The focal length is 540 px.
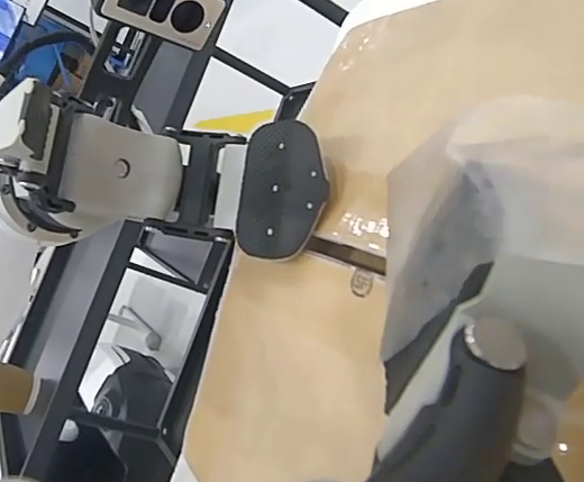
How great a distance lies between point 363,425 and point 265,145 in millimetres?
111

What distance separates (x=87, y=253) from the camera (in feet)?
2.477

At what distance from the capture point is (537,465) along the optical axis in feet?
0.303

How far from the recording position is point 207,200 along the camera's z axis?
0.246 m

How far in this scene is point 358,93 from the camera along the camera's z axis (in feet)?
0.868

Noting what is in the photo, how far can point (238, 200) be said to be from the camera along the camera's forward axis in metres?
0.238

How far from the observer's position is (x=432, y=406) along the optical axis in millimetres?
79

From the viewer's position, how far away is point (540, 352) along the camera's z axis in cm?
8.7

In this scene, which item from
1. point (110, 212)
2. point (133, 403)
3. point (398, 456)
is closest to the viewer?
point (398, 456)

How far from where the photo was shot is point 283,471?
220 mm

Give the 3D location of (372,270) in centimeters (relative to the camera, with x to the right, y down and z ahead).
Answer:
(2.8, 1.3, 21.7)

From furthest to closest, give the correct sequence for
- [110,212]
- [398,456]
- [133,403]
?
[133,403], [110,212], [398,456]

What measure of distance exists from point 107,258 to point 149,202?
43.7cm

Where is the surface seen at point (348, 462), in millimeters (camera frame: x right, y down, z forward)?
(17, 74, 199)

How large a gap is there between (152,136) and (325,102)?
9.8 cm

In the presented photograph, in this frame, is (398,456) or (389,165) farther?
(389,165)

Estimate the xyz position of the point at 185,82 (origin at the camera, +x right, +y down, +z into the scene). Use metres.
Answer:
(-0.134, -0.188, 0.658)

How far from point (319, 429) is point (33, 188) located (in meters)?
0.137

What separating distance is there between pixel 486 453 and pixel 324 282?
0.531ft

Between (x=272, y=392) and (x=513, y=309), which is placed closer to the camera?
(x=513, y=309)

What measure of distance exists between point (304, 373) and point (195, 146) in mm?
106

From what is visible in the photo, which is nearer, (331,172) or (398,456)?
(398,456)

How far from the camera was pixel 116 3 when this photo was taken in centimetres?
23.7
